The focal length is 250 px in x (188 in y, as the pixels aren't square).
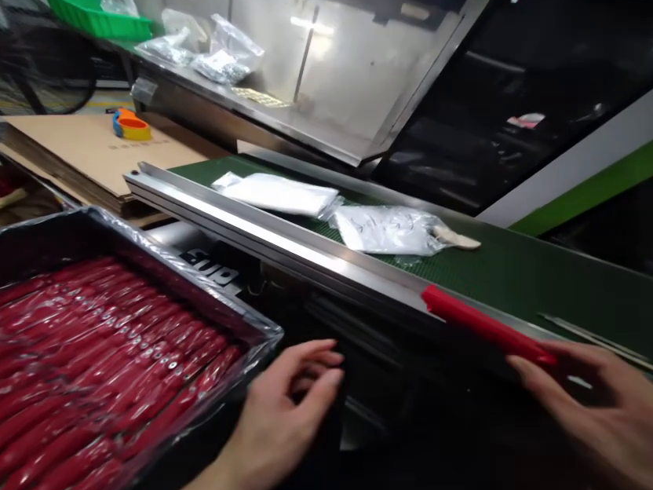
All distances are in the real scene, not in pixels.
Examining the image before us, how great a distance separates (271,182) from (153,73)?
0.904 m

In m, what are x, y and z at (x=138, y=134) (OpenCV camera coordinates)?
(-0.595, -0.464, 0.763)

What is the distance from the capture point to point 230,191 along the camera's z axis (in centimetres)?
50.1

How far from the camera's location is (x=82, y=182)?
0.647 m

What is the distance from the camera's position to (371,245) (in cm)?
46.8

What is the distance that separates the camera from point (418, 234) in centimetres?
50.5

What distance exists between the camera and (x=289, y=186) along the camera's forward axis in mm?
559

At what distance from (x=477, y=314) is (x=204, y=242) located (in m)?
0.667

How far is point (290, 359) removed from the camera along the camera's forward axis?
0.745 feet

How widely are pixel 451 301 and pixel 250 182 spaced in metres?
0.493

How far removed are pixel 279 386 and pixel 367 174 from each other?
2.190 feet

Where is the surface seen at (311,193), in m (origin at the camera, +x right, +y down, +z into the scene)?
(-0.033, -0.153, 0.550)

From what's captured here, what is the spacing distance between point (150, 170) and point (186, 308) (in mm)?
413

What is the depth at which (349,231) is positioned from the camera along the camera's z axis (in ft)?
1.614

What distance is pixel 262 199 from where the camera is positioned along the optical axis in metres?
0.503

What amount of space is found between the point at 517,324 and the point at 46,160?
3.905 ft

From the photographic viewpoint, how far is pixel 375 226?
20.31 inches

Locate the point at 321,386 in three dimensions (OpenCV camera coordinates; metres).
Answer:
(-0.005, 0.159, 0.219)
